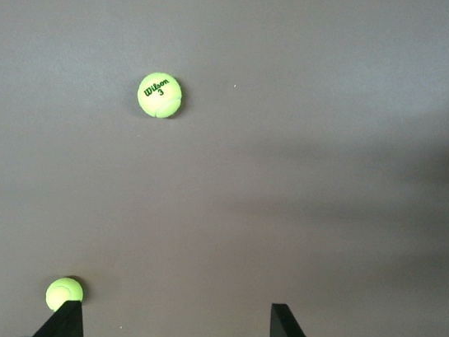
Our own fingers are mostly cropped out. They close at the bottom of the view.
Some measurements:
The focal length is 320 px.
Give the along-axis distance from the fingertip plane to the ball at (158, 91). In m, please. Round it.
~0.34 m
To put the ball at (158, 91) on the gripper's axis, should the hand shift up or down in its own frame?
up
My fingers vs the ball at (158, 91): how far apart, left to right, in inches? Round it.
2 in to the left
